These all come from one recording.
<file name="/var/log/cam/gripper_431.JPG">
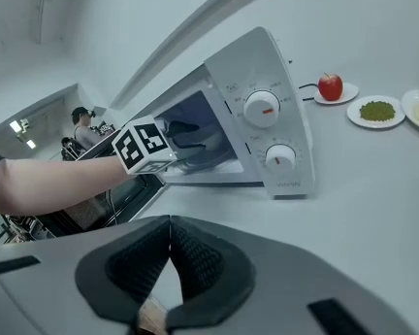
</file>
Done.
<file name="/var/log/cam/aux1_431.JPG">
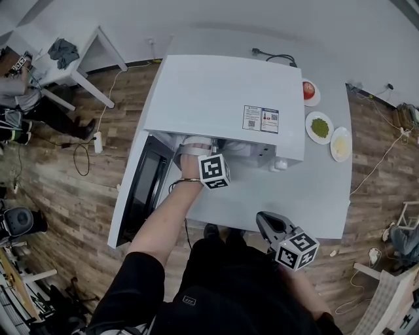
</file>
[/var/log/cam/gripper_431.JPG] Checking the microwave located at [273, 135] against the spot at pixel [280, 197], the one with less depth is the microwave located at [273, 135].
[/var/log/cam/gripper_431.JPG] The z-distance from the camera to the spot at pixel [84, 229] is 311 mm.
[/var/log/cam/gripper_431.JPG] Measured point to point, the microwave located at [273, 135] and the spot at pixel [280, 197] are 139 mm apart.
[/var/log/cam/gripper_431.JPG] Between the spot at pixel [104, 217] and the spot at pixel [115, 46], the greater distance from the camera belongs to the spot at pixel [115, 46].
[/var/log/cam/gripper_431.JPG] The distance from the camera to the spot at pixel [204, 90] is 212 mm.
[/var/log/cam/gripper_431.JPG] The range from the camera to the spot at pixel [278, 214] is 251 mm.
